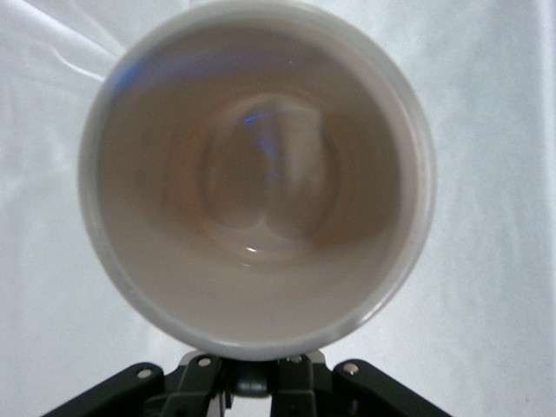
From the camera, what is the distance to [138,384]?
0.10m

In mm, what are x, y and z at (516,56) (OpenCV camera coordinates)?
(205, -133, 288)

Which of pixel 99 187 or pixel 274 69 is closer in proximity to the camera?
pixel 99 187

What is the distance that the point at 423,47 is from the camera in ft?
0.94

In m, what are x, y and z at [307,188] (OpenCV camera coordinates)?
(0.013, -0.011, 0.169)

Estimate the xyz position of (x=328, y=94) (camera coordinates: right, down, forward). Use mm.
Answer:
(21, -49, 143)

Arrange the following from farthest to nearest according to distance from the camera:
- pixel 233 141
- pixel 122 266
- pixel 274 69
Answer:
pixel 233 141 > pixel 274 69 > pixel 122 266

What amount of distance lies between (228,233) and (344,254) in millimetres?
60

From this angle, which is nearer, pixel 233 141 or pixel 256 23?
pixel 256 23

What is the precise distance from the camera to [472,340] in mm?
279

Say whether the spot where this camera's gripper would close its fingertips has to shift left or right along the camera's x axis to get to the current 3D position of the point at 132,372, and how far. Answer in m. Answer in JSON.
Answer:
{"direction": "left", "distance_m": 0.037}

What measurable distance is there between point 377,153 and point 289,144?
0.144ft

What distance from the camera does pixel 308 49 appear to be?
11.6 centimetres

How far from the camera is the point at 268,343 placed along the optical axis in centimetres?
9.4

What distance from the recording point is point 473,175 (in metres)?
0.28

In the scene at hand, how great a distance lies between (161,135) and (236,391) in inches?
3.75

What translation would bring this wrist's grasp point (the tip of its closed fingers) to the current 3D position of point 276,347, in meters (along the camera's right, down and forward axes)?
(0.010, -0.021, -0.069)

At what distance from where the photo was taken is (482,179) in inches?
11.18

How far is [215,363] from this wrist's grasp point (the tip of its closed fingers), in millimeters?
50

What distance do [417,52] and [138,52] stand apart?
0.27 meters

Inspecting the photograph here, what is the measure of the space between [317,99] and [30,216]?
26.4 centimetres

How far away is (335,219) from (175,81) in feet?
0.32

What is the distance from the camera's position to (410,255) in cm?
17.1

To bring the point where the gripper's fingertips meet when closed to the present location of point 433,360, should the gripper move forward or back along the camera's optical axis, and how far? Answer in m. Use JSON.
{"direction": "forward", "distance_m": 0.114}

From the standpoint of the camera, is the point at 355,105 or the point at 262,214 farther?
the point at 262,214

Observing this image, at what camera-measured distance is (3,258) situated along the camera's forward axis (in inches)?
10.85

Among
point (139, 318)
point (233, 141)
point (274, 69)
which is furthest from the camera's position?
point (139, 318)
